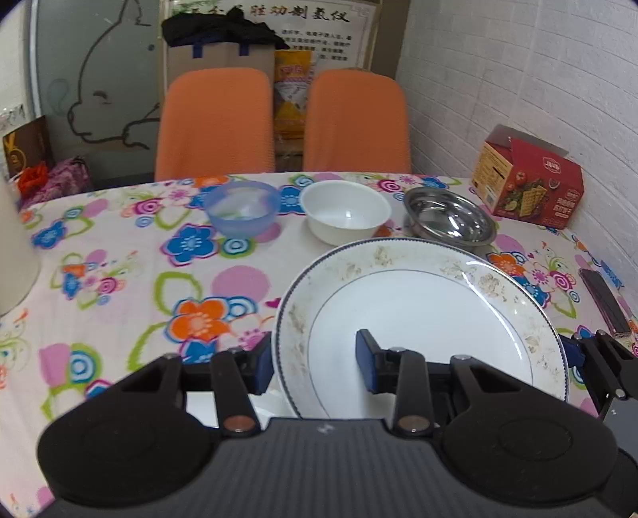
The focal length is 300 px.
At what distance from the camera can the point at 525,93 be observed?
567 mm

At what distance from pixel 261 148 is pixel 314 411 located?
829mm

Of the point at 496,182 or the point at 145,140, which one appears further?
the point at 145,140

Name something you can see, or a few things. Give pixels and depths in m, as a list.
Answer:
- red cracker box (530, 183): 0.451 m
- white bowl (345, 212): 0.422 m
- steel bowl (448, 219): 0.427 m
- floral counter (119, 259): 0.310 m
- big plate (418, 318): 0.181 m
- blue plastic bowl (240, 208): 0.402 m

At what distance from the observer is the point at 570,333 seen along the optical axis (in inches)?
12.13

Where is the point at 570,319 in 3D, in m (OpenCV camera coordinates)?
(0.354, 0.081, 0.326)

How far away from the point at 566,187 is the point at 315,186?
51.1 centimetres

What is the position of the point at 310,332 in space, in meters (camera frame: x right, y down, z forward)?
(-0.010, 0.035, 0.152)

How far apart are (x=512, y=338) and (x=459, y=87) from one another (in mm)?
982

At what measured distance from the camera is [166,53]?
2.746 ft

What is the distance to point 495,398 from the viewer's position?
0.064m

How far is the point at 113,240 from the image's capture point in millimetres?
333

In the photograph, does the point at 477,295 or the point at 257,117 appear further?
the point at 257,117

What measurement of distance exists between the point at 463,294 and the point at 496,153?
437 mm

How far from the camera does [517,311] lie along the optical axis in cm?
17.0

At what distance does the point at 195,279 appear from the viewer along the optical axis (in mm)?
308

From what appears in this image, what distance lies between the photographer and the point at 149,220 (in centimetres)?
37.2

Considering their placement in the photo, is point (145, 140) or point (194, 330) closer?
point (194, 330)
